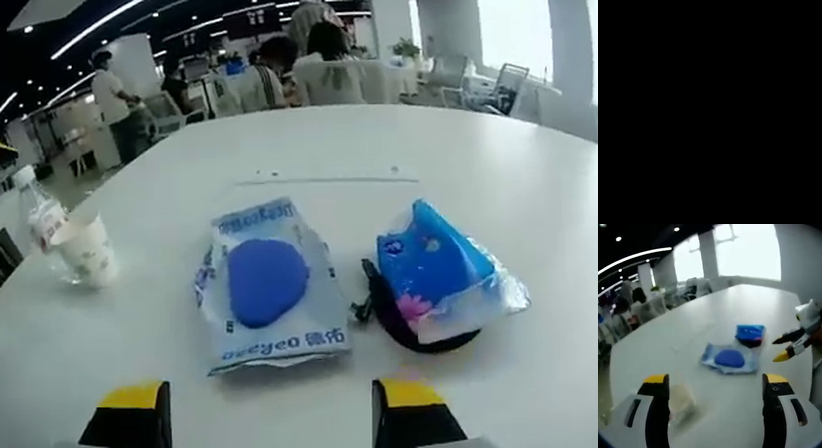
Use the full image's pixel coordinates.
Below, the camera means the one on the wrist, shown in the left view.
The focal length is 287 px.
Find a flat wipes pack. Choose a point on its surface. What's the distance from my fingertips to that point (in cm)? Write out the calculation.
Where the fingertips would meet: pixel (294, 378), depth ≈ 12.8 cm
Flat wipes pack: pixel (271, 283), depth ≈ 24.9 cm
Forward = object depth − fingertip depth = 24.9 − 12.8 = 12.1 cm
Right of the fingertips ≈ -1.1 cm
Down from the fingertips ≈ -3.6 cm
Straight-line distance = √(forward² + right² + down²) = √(12.1² + (-1.1)² + (-3.6)²) = 12.7 cm
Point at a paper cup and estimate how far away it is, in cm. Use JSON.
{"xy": [87, 251], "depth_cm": 27.7}
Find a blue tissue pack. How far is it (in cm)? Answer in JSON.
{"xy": [445, 274], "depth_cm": 17.1}
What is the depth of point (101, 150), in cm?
360.2
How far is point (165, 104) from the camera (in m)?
2.38
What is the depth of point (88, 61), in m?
3.54
